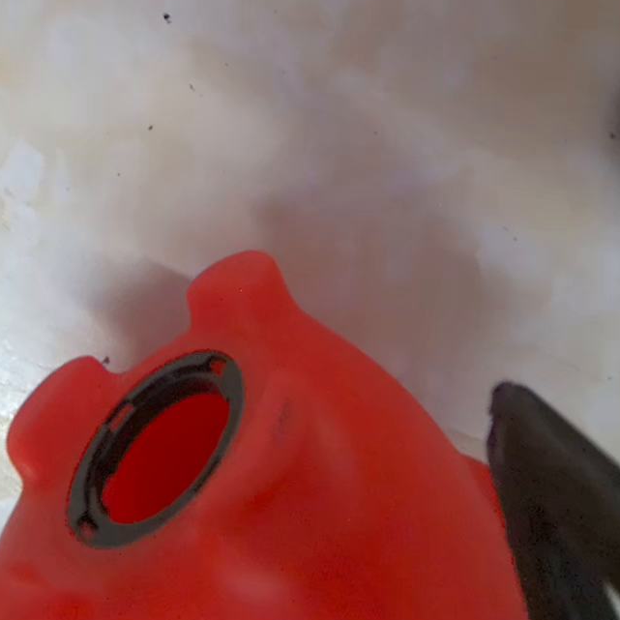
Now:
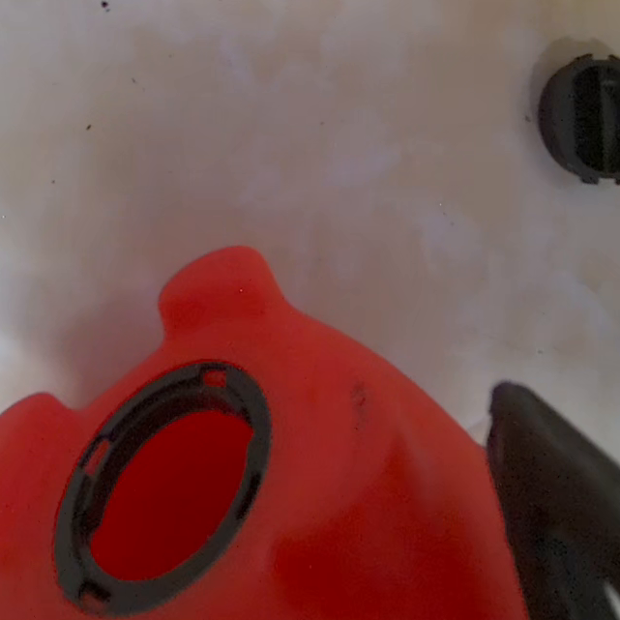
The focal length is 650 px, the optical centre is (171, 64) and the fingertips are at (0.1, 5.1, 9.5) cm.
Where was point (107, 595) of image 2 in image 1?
[96, 529]
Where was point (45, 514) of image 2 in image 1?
[73, 455]
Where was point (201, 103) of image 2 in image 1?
[254, 109]
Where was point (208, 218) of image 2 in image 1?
[256, 215]
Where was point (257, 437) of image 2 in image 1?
[229, 425]
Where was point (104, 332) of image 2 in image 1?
[155, 307]
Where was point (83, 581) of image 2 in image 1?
[83, 514]
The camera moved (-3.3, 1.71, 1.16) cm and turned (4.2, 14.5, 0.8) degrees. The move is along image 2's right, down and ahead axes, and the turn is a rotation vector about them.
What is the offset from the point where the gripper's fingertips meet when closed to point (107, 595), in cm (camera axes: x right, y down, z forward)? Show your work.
In image 1: (96, 529)
Lens distortion: small
With the camera's turn undone = (96, 529) rotated by (-4.2, -14.5, -0.8) degrees = (-82, 642)
Parallax in x = -82 − 107 = -189 px
Pixels from centre = -82 − 171 = -253 px
Depth = (focal length × move right − pixels from centre × move ahead) / parallax = (650 × (-3.3) − (-253) × 1.16) / (-189) = (-2145 − (-293.48)) / (-189) = -1851.52 / (-189) = 9.8 cm
Right of the camera ≈ -1.0 cm
Down from the camera ≈ 7.5 cm
From the fingertips = (right, down, depth) − fingertips = (-1.0, 7.5, 9.8) − (0.1, 5.1, 9.5) = (-1.1, 2.4, 0.3) cm
Between the fingers? no
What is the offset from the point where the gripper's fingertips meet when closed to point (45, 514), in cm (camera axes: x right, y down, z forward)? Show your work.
In image 1: (73, 455)
Lens distortion: small
With the camera's turn undone = (73, 455) rotated by (-4.2, -14.5, -0.8) degrees = (-109, 560)
Parallax in x = -109 − 45 = -154 px
Pixels from centre = -109 − 171 = -280 px
Depth = (focal length × move right − pixels from centre × move ahead) / parallax = (650 × (-3.3) − (-280) × 1.16) / (-154) = (-2145 − (-324.8)) / (-154) = -1820.2 / (-154) = 11.8 cm
Right of the camera ≈ -2.3 cm
Down from the camera ≈ 7.6 cm
From the fingertips = (right, down, depth) − fingertips = (-2.3, 7.6, 11.8) − (0.1, 5.1, 9.5) = (-2.4, 2.5, 2.3) cm
Between the fingers? no
